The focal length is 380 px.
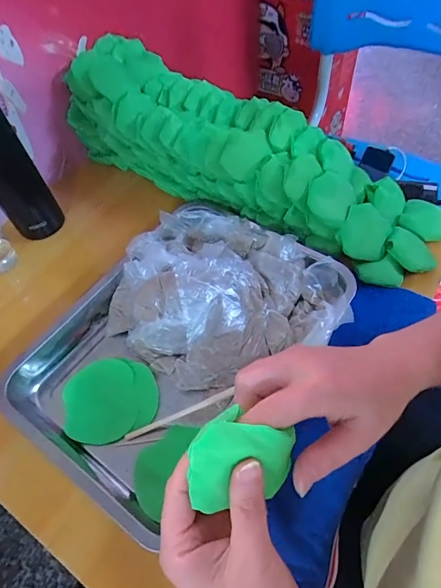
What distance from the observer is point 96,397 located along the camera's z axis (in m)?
0.42

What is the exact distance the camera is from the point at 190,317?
41.8 centimetres

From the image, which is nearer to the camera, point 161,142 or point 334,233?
point 334,233

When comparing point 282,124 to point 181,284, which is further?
point 282,124

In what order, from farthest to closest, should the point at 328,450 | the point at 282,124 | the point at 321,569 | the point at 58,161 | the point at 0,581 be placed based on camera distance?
the point at 0,581
the point at 58,161
the point at 282,124
the point at 321,569
the point at 328,450

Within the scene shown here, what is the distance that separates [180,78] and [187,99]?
0.232 feet

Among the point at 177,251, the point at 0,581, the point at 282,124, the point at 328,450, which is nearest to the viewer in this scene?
the point at 328,450

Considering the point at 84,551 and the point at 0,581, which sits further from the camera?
the point at 0,581

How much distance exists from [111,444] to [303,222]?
354mm

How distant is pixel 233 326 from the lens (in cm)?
42.5

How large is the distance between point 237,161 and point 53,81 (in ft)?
1.24

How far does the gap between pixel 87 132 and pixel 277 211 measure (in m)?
0.41

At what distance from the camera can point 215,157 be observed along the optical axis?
525mm

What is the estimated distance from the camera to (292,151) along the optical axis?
525mm

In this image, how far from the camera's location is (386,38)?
0.95 metres

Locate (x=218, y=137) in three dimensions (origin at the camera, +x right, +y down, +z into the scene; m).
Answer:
(-0.003, -0.218, 0.534)

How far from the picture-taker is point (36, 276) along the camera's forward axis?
2.113ft

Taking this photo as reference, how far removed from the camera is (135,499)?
14.23 inches

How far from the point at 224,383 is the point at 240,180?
0.27 metres

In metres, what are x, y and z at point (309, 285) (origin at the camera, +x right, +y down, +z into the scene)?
(0.109, -0.011, 0.464)

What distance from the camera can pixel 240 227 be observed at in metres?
0.49

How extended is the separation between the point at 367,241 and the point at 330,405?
1.089 ft

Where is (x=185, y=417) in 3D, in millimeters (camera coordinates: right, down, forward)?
(-36, 128, 394)
